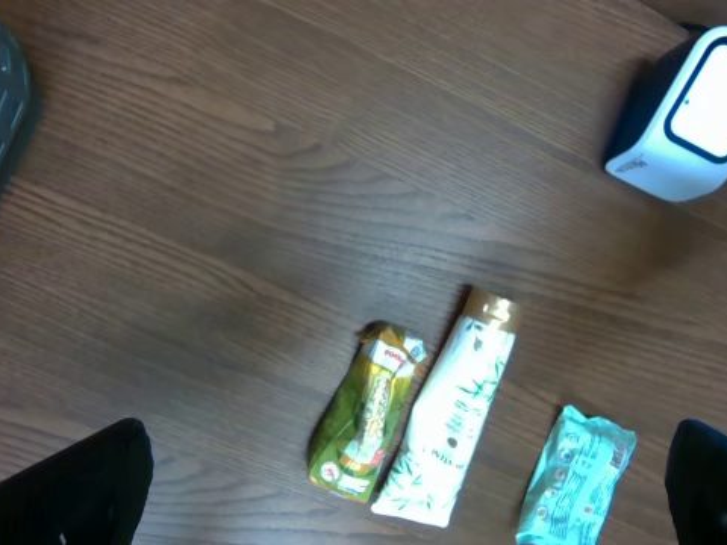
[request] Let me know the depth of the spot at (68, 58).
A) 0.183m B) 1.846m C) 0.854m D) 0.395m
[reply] D
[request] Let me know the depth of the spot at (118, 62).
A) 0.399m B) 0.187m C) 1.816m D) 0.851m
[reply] A
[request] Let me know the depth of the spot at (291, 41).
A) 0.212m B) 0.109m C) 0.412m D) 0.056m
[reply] C
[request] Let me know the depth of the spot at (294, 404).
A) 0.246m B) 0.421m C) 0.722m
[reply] B
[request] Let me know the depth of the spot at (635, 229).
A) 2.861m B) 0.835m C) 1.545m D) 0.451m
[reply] D
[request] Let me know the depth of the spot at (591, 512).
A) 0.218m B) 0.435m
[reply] B
